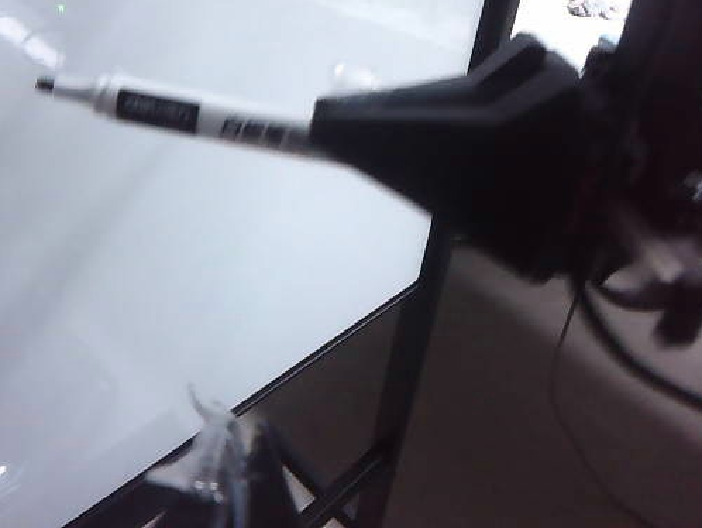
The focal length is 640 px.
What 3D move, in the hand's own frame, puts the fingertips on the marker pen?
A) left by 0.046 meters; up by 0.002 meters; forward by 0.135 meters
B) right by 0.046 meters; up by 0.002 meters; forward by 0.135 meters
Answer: A) left by 0.046 meters; up by 0.002 meters; forward by 0.135 meters
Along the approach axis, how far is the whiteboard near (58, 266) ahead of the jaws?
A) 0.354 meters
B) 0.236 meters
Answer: B) 0.236 meters
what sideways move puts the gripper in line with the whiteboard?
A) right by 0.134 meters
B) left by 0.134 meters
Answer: B) left by 0.134 meters
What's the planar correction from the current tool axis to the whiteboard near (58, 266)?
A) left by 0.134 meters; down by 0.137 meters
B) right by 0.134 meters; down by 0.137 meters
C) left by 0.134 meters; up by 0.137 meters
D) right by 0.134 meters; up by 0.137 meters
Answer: A) left by 0.134 meters; down by 0.137 meters
